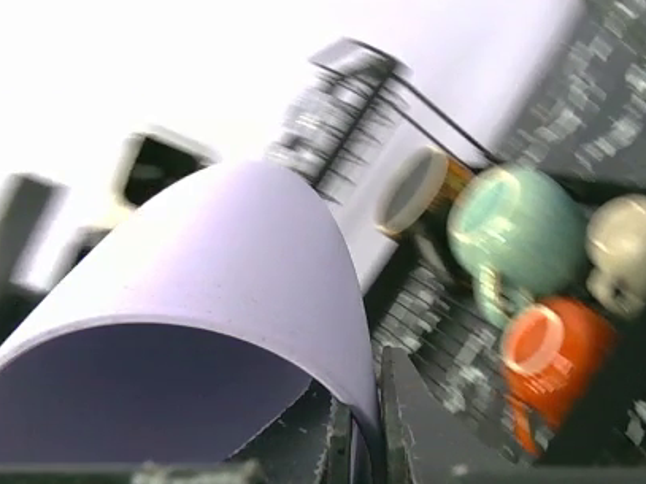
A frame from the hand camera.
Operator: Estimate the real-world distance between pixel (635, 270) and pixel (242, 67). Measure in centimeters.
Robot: I get 56.6 centimeters.
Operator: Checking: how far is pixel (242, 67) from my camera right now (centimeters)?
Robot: Estimated at 81.0 centimeters.
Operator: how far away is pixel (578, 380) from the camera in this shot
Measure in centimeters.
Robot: Looks like 39.0 centimeters.
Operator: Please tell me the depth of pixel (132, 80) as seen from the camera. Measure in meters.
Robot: Depth: 0.782 meters.
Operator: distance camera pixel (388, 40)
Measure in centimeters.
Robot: I'd estimate 85.1 centimeters.
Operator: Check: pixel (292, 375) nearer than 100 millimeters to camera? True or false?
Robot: False.
